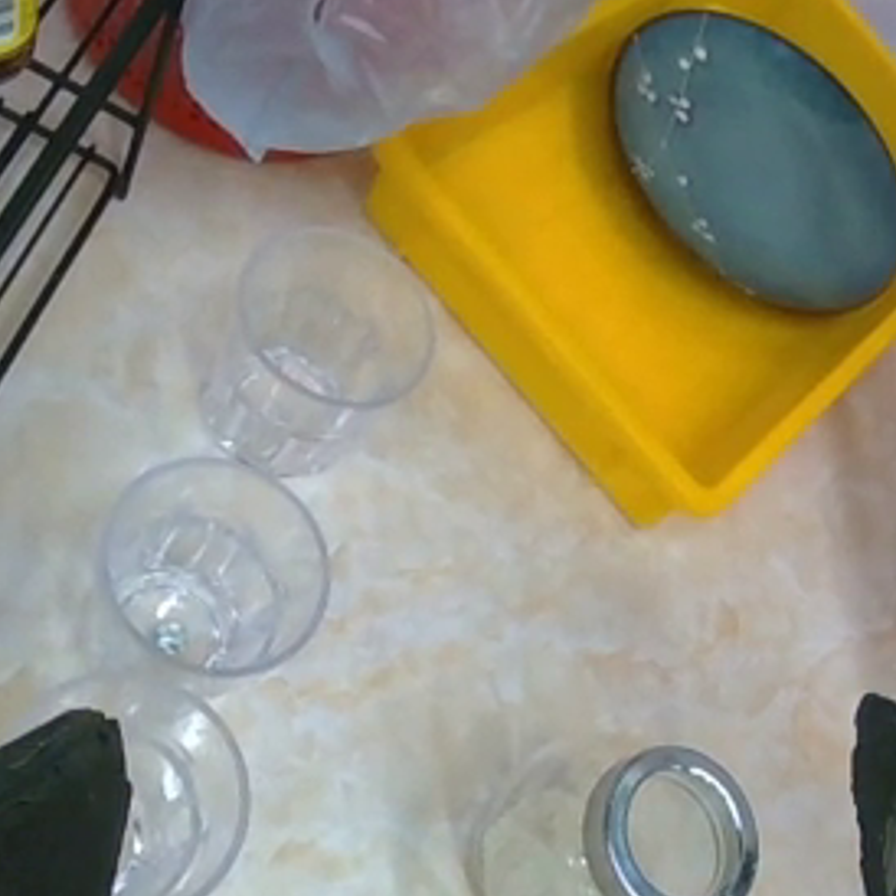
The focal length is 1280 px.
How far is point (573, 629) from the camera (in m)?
0.614
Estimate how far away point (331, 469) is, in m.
0.590
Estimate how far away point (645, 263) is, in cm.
72.1
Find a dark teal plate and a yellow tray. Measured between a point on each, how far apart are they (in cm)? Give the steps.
Dark teal plate: at (760, 158), depth ≈ 78.1 cm
Yellow tray: at (672, 380), depth ≈ 69.8 cm
Difference across the image ≈ 16.4 cm
Depth difference = 78.1 - 69.8 = 8.3 cm
Distance = √(difference across the image² + depth difference²) = √(16.4² + 8.3²) = 18.4 cm
